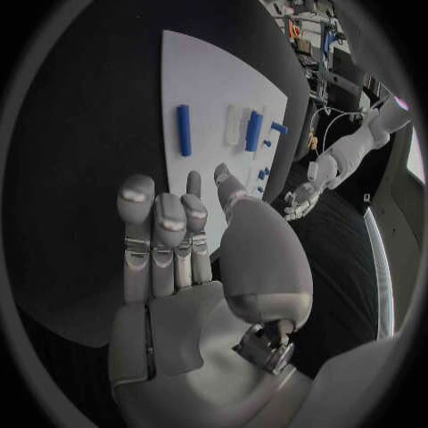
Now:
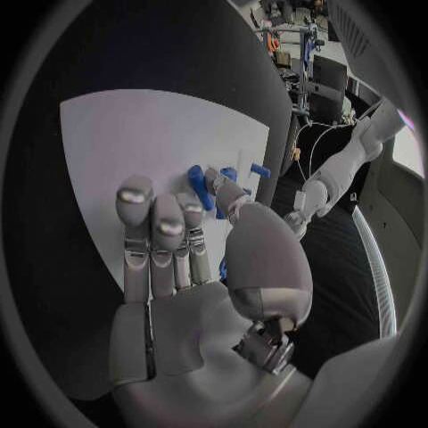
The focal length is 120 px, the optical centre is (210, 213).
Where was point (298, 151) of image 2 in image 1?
[315, 140]
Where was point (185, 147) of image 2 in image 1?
[231, 91]
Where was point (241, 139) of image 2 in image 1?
[266, 101]
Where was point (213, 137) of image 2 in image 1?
[248, 91]
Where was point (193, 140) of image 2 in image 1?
[237, 88]
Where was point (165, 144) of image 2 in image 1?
[221, 84]
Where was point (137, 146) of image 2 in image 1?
[207, 78]
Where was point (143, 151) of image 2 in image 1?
[209, 82]
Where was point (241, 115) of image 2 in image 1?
[267, 82]
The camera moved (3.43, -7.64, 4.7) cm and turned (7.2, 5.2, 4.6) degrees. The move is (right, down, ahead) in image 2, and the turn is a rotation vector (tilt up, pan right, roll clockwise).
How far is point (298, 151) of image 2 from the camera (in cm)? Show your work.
Match in image 1: (315, 140)
Lens distortion: too large to triangulate
Depth by eye ≈ 146.3 cm
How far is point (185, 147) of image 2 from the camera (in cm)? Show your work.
Match in image 1: (231, 91)
Lens distortion: too large to triangulate
Depth by eye ≈ 11.9 cm
